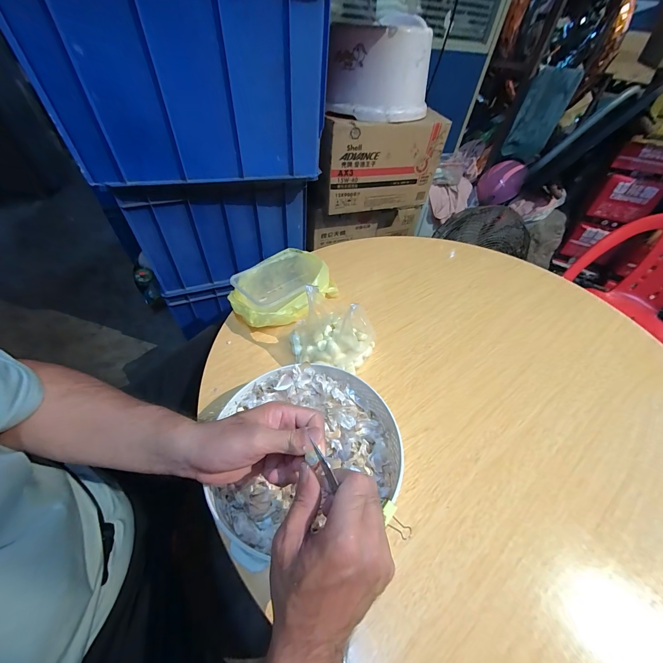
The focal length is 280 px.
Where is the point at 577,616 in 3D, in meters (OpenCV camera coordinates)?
(0.262, 0.303, 0.299)

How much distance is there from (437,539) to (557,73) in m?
1.866

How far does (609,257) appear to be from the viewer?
1353mm

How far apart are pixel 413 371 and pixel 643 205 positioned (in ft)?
4.881

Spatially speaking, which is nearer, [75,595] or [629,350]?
[75,595]

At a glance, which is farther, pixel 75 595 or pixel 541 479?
pixel 541 479

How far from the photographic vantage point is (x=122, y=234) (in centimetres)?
133.1

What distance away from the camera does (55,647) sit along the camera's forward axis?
0.234 meters

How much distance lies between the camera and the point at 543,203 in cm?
126.7

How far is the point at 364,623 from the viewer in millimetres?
290

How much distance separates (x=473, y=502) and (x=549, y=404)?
0.234 meters

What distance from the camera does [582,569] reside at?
1.069ft

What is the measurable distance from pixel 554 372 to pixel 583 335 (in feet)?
0.494

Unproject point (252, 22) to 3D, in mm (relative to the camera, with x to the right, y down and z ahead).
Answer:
(-150, -587, 535)

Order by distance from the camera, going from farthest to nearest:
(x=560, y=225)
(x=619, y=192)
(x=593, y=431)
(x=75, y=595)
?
(x=560, y=225) → (x=619, y=192) → (x=593, y=431) → (x=75, y=595)

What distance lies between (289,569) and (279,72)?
82.6cm

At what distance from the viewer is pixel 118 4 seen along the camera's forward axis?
47.2cm

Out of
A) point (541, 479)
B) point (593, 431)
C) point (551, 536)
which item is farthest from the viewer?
point (593, 431)

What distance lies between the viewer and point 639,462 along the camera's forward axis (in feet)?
1.356

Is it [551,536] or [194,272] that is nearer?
[551,536]

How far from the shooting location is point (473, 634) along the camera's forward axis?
0.932 feet

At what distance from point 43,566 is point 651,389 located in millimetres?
846

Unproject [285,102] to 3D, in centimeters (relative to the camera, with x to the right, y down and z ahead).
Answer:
(-10.3, -51.5, 63.2)
